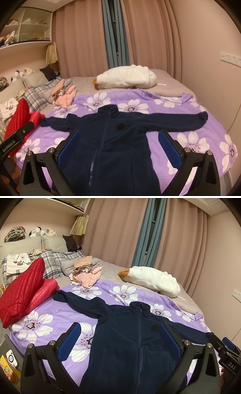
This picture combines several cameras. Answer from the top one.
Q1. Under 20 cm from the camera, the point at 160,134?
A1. Yes

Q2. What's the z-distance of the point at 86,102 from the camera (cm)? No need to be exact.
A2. 74 cm

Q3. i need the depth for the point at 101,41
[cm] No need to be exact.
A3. 116 cm

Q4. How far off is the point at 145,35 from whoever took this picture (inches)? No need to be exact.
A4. 42 in

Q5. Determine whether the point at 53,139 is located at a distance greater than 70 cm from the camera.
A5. No

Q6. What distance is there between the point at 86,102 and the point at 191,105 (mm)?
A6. 813 mm

